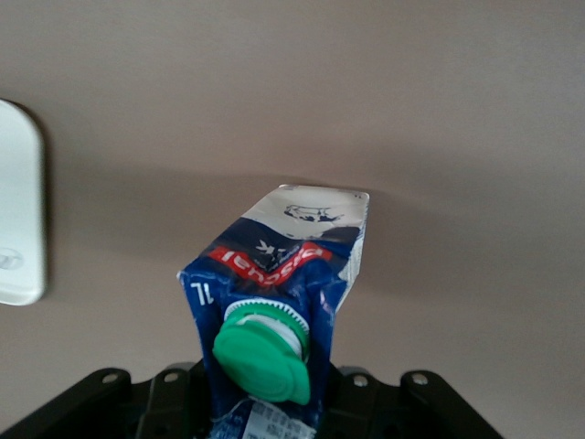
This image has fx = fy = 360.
Report the point-to-point distance between the point at (352, 147) and the point at (148, 385). Give it in inches. No need to be exact.

10in

Is the camera more than 6in away from the milk? Reply YES or NO.

NO

